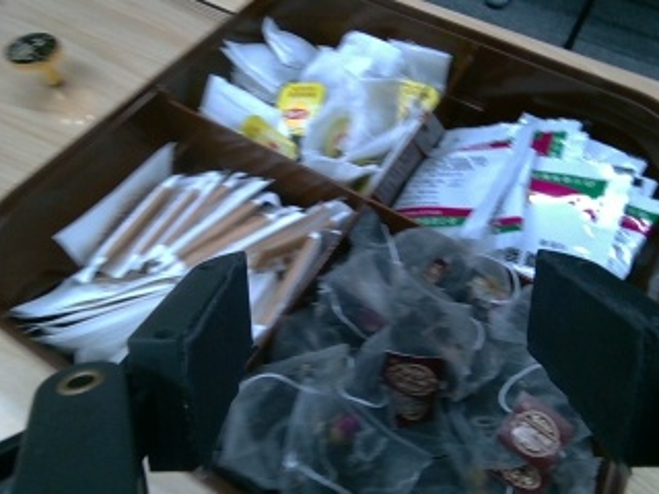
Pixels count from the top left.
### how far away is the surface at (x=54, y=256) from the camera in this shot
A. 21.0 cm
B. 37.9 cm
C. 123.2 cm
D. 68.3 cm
A. 21.0 cm

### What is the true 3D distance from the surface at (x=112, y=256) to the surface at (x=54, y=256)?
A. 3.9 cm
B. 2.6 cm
B. 2.6 cm

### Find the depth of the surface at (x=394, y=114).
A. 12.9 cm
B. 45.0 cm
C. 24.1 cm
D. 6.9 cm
C. 24.1 cm

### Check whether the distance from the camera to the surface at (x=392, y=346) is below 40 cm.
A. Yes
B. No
A. Yes

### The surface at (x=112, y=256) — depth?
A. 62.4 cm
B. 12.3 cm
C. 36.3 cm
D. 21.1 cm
D. 21.1 cm

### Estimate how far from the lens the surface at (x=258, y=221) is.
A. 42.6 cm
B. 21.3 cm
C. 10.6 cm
B. 21.3 cm

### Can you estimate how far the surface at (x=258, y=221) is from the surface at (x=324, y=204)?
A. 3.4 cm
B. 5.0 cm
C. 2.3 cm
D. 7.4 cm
A. 3.4 cm

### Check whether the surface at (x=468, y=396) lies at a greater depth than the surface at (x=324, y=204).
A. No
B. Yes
A. No

